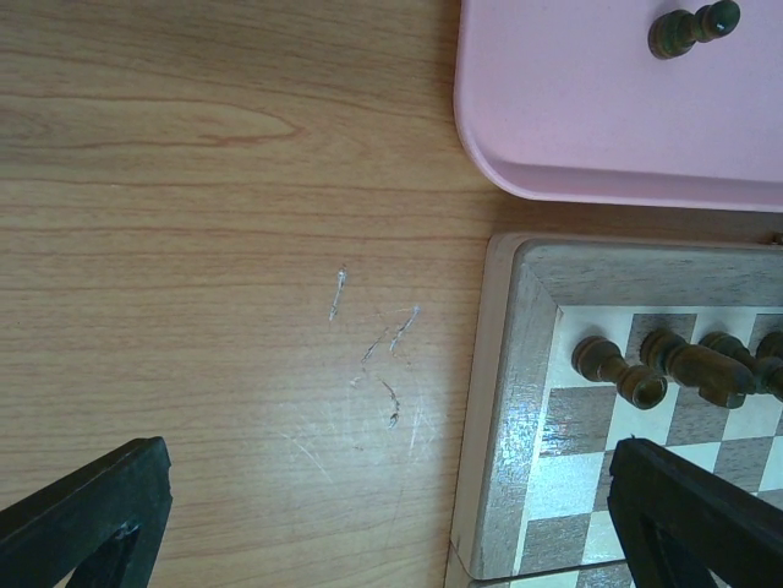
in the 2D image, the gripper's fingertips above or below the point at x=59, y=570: Above.
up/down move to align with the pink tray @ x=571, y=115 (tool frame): Up 5.8 centimetres.
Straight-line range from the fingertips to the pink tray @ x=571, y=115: 14.8 centimetres.
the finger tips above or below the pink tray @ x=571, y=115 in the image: Below.
